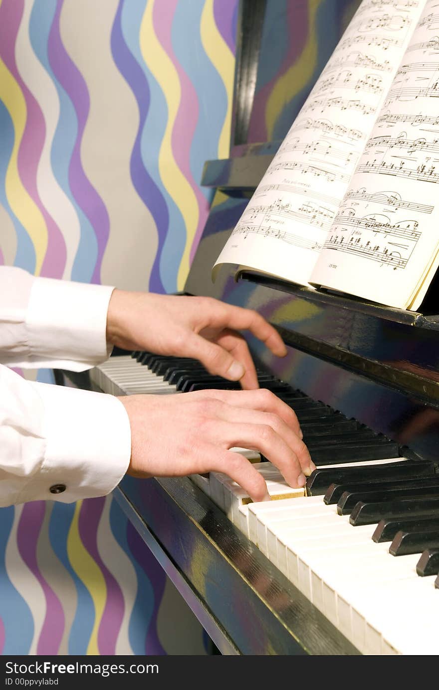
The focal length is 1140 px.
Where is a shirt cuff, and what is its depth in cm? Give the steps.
Position in the image: (80, 445)
Edge pixels: (66, 501), (93, 392)
Apparent span = √((93 - 66)² + (501 - 392)²) = 112 px
True span ≈ 7.8 cm
Depth = focal length × true span / apparent span = 1140 × 7.8 / 112 = 79.4 cm
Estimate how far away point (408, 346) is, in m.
0.822
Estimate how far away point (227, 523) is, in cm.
76.3
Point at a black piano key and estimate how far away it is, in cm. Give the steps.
Position in the image: (365, 473)
Edge pixels: (306, 482), (433, 466)
Apparent span = √((433 - 306)² + (482 - 466)²) = 128 px
True span ≈ 8.6 cm
Depth = focal length × true span / apparent span = 1140 × 8.6 / 128 = 76.6 cm
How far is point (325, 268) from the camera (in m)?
0.812
